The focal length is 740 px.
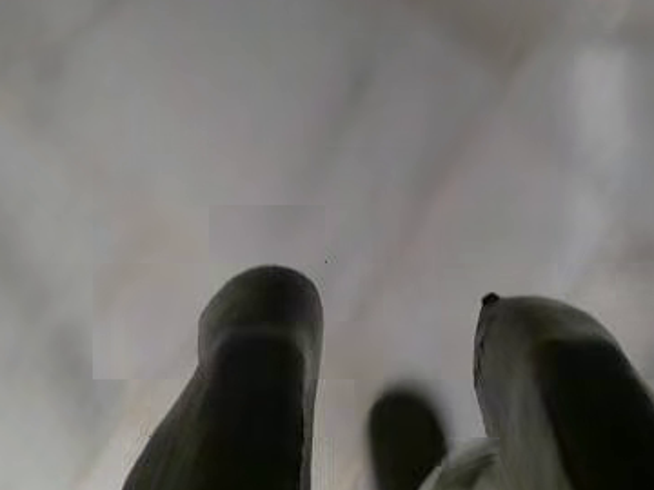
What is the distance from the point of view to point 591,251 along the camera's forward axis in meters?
0.622

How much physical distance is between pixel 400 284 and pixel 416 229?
0.158 feet

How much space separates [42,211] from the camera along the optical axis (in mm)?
619

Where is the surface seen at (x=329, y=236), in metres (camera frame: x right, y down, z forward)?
(0.002, -0.007, 0.622)

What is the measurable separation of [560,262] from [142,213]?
35.6 cm

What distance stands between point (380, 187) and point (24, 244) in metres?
0.303

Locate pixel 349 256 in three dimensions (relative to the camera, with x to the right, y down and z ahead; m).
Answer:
(0.019, 0.010, 0.620)

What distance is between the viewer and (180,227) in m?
0.621

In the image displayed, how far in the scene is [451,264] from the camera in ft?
2.033

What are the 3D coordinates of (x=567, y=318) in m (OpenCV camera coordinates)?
(0.030, 0.009, 0.090)

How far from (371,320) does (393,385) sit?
5.7 centimetres

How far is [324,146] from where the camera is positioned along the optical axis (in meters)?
0.632

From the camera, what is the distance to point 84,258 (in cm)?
61.7

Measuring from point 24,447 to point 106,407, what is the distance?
74mm

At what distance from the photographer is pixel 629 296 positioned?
62.0 centimetres

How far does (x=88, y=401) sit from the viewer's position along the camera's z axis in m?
0.610

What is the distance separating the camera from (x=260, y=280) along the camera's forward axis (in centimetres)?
10.8

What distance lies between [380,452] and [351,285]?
0.139 meters
